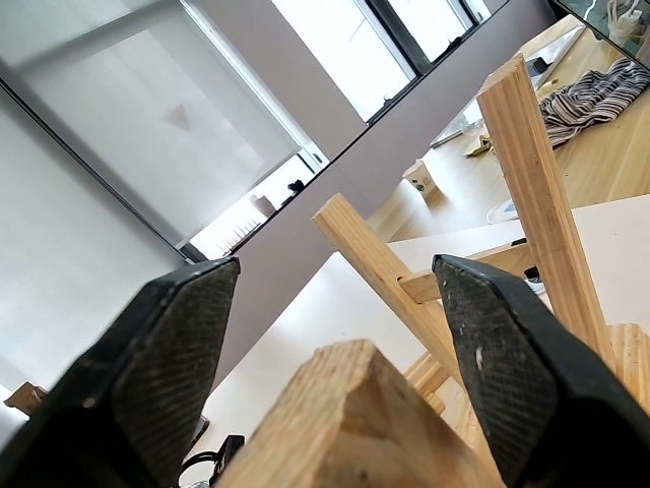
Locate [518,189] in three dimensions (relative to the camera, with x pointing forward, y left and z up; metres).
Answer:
(0.153, -0.091, 0.031)

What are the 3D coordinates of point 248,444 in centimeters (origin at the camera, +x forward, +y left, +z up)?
(6.4, 1.7, -3.9)

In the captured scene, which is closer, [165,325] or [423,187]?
[165,325]

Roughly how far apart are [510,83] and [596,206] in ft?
1.11

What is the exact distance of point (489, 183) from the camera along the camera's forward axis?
0.66 metres

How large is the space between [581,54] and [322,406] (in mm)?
1123

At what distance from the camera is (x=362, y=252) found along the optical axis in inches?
10.00

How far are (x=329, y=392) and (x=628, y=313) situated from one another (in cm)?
29.8

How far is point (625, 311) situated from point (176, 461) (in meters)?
0.32

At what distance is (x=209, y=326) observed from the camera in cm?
7.9

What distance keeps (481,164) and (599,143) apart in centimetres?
27.9

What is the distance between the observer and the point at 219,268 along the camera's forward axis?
0.284ft

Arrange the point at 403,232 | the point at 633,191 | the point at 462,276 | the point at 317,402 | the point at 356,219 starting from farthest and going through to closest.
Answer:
the point at 403,232 → the point at 633,191 → the point at 356,219 → the point at 462,276 → the point at 317,402

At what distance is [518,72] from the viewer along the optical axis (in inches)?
5.03

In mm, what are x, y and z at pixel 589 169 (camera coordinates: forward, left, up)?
(455, -379, 123)

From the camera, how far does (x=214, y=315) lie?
8.2 cm

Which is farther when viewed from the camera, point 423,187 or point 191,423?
point 423,187

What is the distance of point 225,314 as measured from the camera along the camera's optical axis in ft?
0.30

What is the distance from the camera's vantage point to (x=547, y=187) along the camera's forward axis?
5.77 inches

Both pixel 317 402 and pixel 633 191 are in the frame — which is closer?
pixel 317 402

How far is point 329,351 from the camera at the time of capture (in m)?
0.07

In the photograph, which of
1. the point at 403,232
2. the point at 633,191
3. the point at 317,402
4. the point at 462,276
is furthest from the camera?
the point at 403,232

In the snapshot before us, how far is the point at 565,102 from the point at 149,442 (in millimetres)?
767
